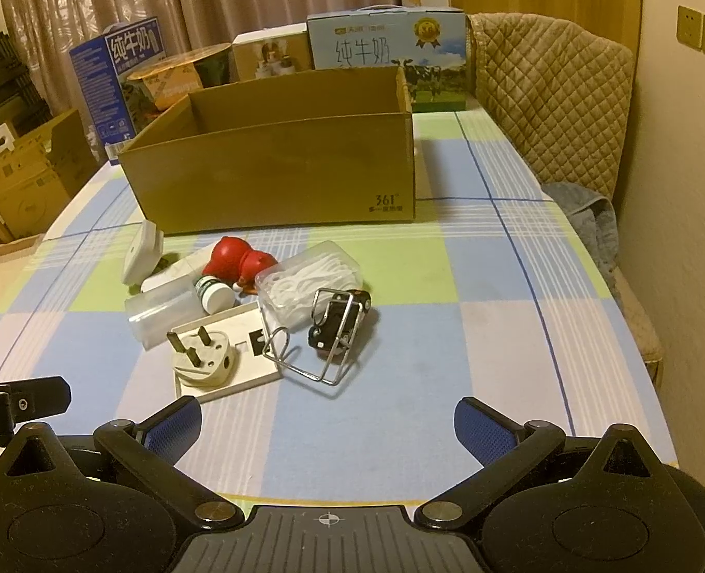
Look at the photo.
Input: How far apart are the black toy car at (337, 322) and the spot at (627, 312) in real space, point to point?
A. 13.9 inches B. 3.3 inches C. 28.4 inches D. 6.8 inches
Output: C.
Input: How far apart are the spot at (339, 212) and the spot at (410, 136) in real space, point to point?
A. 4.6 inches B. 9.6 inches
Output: A.
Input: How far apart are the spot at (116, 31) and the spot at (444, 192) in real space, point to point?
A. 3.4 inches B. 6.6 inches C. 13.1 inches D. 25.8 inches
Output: D.
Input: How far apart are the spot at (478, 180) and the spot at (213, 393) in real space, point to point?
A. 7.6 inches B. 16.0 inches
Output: B.
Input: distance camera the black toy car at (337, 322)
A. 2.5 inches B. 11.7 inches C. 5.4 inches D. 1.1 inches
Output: B.
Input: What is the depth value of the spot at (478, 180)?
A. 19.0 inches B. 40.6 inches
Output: A.
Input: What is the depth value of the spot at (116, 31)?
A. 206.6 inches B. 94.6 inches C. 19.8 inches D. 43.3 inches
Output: C.
